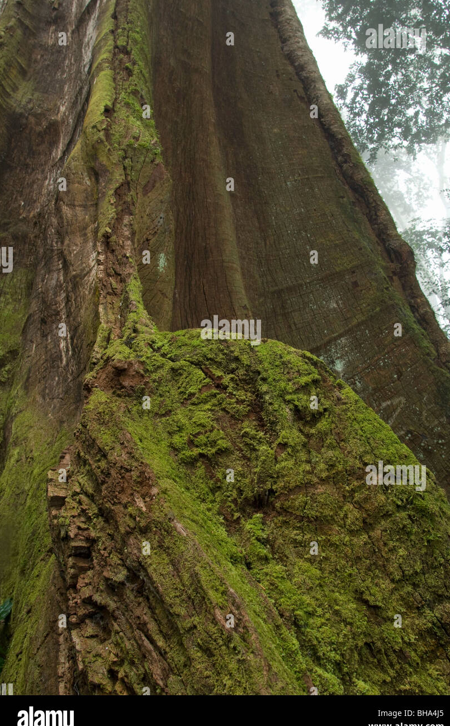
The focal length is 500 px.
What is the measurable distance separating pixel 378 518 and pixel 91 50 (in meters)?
4.56

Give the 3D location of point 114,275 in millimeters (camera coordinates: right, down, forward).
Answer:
(-668, -530, 3028)

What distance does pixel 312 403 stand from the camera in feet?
7.82

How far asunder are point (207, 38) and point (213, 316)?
344 cm

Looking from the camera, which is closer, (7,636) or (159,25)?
(7,636)

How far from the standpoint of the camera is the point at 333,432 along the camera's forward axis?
233 cm

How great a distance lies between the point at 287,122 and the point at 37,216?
8.96 ft

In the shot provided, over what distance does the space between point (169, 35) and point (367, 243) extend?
2991 mm

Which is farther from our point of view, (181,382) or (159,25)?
(159,25)

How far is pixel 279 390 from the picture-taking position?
241 cm

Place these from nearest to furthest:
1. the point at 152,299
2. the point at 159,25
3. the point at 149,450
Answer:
the point at 149,450 < the point at 152,299 < the point at 159,25

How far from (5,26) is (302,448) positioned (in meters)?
5.11

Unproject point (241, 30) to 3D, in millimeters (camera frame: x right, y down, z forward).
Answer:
(186, -3807, 5668)

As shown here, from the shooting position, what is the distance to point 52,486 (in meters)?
2.10

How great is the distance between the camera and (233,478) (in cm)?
213

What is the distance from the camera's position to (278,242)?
14.9 ft

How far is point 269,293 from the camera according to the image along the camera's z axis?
4313 mm

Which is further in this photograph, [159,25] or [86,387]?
[159,25]

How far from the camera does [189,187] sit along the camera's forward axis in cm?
444

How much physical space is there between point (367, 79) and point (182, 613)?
535 inches

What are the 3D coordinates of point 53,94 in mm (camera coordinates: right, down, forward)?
(-1623, -2542, 4720)

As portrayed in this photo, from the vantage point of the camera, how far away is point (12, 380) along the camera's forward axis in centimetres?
352

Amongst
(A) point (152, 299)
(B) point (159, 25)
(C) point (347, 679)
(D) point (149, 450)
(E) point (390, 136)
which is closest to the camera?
(C) point (347, 679)
